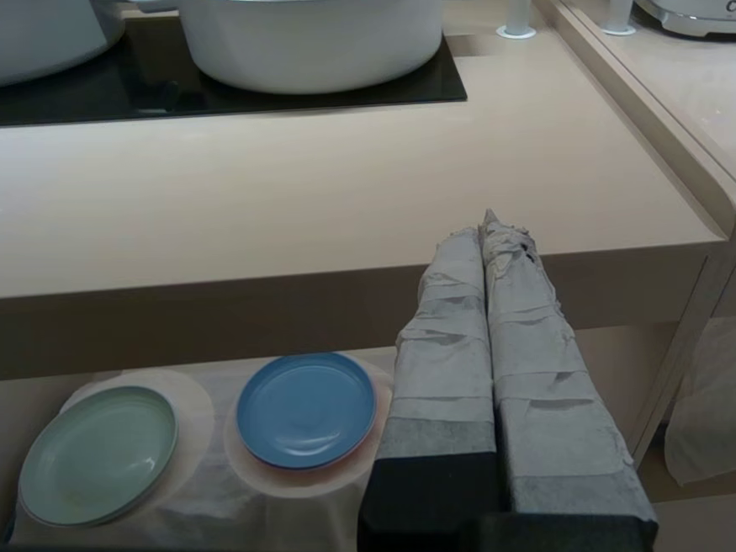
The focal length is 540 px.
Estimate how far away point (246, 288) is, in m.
0.38
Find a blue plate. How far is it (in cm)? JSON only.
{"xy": [305, 406], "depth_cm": 77.0}
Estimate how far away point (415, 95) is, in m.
0.60
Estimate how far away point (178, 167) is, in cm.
49.3
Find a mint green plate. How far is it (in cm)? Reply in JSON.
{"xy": [96, 460], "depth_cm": 70.6}
